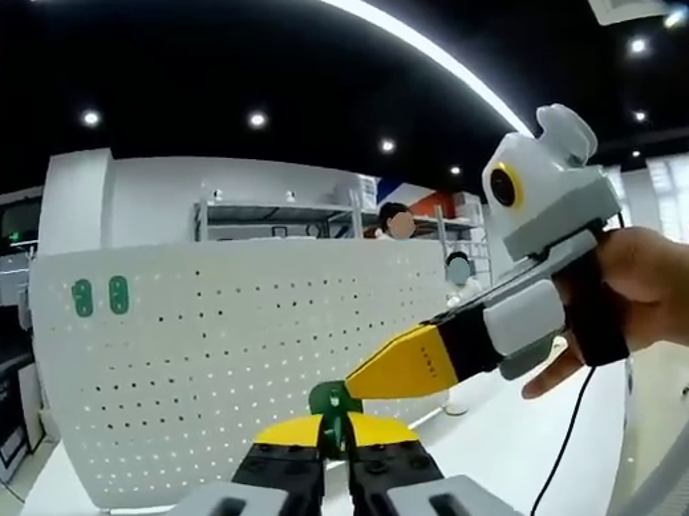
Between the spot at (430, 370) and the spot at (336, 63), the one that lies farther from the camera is the spot at (336, 63).
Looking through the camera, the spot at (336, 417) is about 11 cm away.
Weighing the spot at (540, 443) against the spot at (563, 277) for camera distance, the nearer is the spot at (563, 277).
